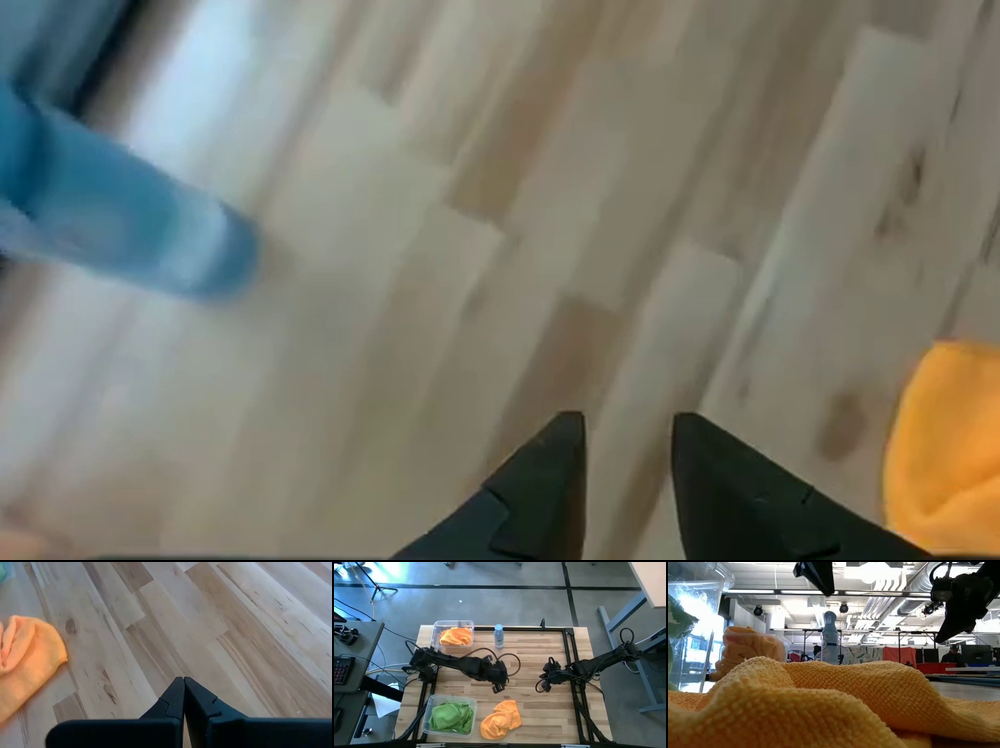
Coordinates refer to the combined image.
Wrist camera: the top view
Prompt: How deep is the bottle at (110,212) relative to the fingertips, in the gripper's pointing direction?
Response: The approach depth from the fingertips to the bottle at (110,212) is about 0.153 meters.

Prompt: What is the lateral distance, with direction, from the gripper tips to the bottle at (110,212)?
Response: The TCP must translate sideways to align with the bottle at (110,212), by 0.206 meters left.

